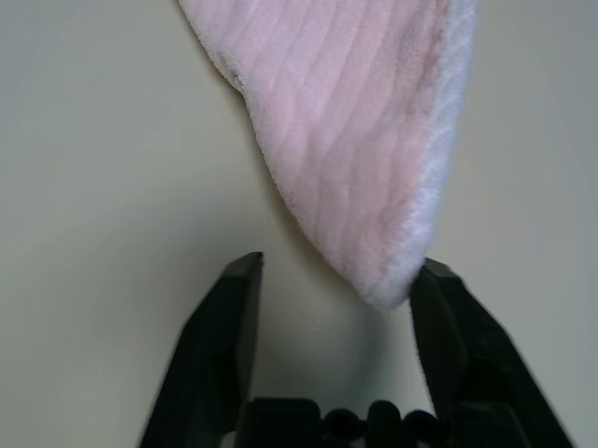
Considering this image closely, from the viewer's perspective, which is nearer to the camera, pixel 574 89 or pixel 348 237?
pixel 348 237

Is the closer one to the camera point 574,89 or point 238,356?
point 238,356

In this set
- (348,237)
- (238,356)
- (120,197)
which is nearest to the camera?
(238,356)

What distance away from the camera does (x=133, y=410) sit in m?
0.139

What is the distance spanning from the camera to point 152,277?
0.155m

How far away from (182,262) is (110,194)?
4.9 centimetres

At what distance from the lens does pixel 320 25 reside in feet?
0.561

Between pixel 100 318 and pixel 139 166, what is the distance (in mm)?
70

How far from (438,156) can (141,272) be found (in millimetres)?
125

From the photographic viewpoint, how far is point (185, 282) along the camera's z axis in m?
0.154

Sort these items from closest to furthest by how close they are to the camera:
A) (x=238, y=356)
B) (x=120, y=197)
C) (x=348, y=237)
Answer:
(x=238, y=356)
(x=348, y=237)
(x=120, y=197)

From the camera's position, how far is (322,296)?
0.498 ft

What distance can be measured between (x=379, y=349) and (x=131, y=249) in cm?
11.3

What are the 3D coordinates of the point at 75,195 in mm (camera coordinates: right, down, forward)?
(-103, -15, 168)

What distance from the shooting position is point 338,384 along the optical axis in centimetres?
14.1

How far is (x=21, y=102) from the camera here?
185 mm

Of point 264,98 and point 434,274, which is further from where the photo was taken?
point 264,98

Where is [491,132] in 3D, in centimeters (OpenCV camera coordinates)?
(8.8, -4.4, 16.6)

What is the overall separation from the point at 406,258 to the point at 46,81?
7.94 inches

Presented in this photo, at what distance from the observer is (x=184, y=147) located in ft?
0.575

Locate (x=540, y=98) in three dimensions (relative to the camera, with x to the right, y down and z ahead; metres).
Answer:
(0.115, -0.062, 0.173)

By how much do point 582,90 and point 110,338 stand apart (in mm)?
247

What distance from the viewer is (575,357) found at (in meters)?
0.144
